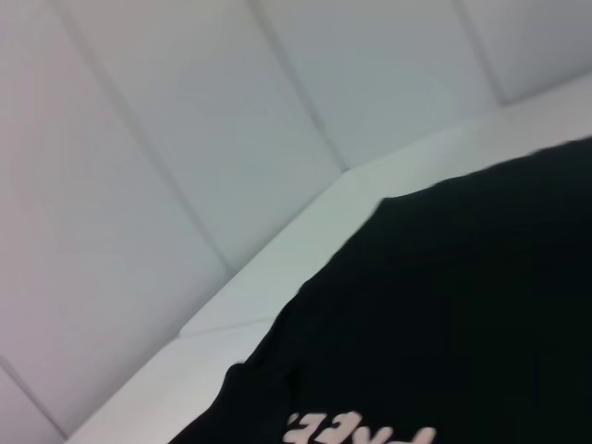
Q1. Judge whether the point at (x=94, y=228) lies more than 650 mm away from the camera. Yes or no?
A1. Yes

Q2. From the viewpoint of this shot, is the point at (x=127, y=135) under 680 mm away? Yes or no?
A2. No

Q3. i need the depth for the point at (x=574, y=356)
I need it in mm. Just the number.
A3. 355

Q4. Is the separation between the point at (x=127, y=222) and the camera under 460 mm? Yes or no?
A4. No

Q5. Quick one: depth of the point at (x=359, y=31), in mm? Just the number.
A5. 1092

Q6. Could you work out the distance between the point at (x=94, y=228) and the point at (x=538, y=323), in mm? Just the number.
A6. 769

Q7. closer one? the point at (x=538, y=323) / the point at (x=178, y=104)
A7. point at (x=538, y=323)

